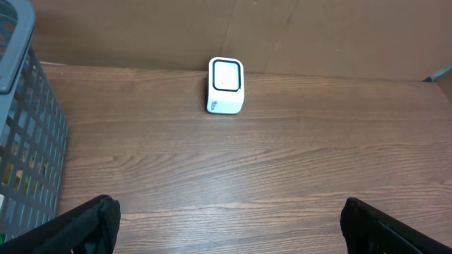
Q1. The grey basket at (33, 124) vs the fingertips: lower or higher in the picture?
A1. higher

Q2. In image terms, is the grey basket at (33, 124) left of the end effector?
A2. yes

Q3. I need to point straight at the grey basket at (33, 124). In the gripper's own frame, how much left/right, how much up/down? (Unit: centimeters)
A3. 26.5 left / 6.1 down

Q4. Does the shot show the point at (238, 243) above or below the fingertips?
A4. below

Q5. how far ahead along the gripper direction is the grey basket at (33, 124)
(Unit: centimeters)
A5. 21.0

